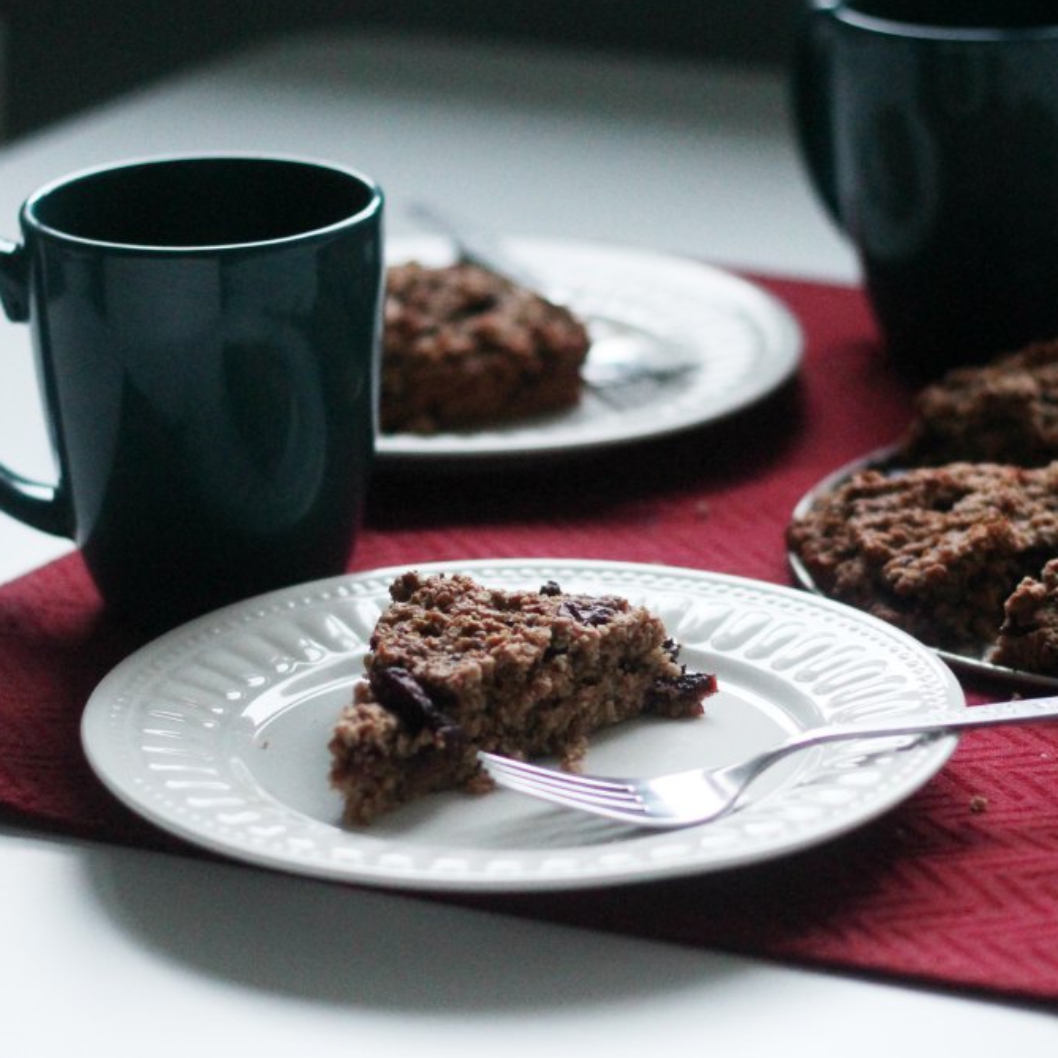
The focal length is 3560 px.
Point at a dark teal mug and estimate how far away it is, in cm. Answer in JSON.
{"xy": [974, 146], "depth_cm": 96.1}
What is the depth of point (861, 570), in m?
0.828
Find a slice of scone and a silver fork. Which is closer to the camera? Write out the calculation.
Slice of scone: pixel (497, 683), depth ≈ 75.0 cm
Silver fork: pixel (604, 334), depth ≈ 99.5 cm
Compare the depths: 75.0 < 99.5
Closer: slice of scone
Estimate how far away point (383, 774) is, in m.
0.729
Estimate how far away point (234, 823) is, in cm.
71.2
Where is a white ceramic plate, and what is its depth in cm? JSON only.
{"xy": [307, 657], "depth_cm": 78.7}
